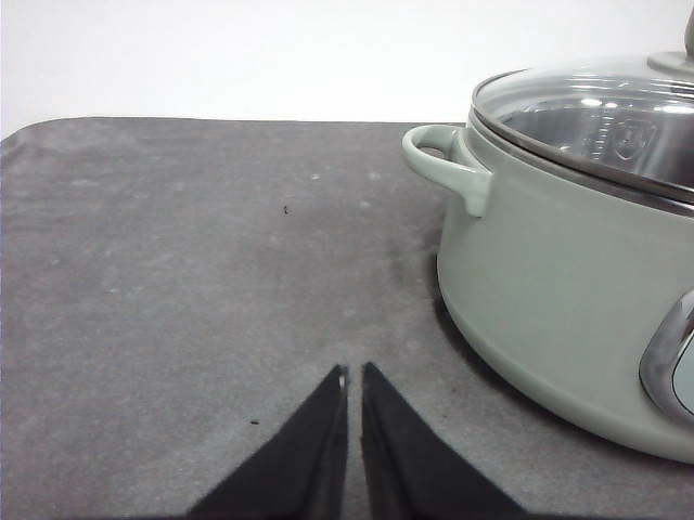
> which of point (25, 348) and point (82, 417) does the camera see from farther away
point (25, 348)
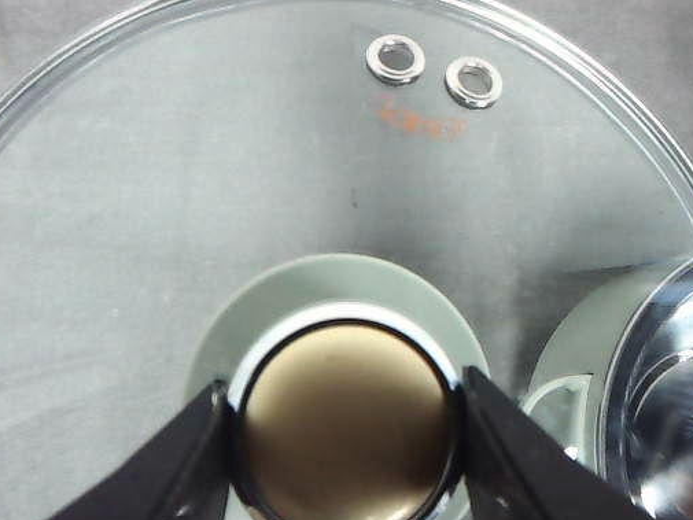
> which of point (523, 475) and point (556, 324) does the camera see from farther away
point (556, 324)
